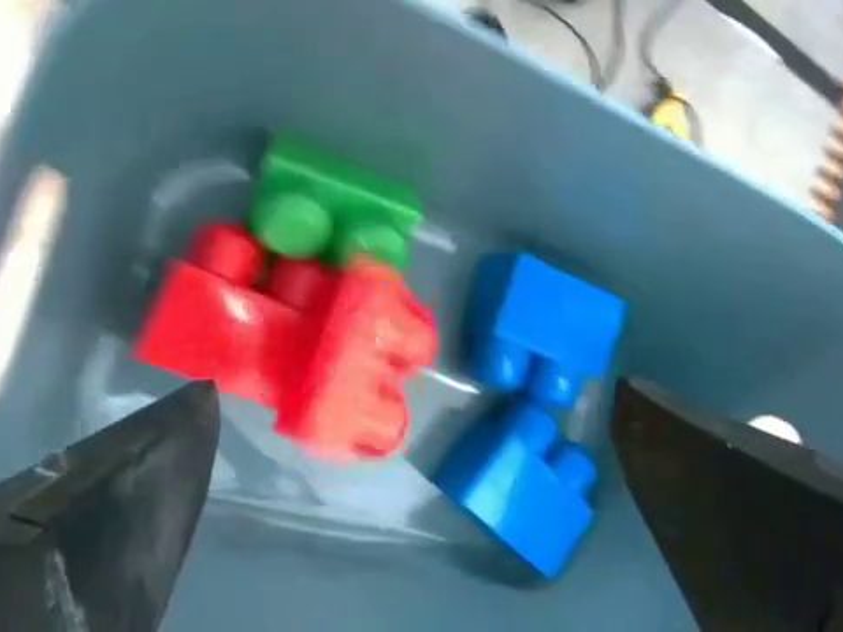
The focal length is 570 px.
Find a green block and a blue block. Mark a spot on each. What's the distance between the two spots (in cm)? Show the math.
Green block: pixel (332, 197), depth ≈ 21.9 cm
Blue block: pixel (531, 387), depth ≈ 26.2 cm
Gap in the image plane ≈ 11.8 cm
Depth gap = 26.2 - 21.9 = 4.3 cm
Distance = √(gap in the image plane² + depth gap²) = √(11.8² + 4.3²) = 12.6 cm
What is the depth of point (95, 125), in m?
0.142
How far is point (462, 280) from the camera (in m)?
0.269
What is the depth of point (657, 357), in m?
0.272
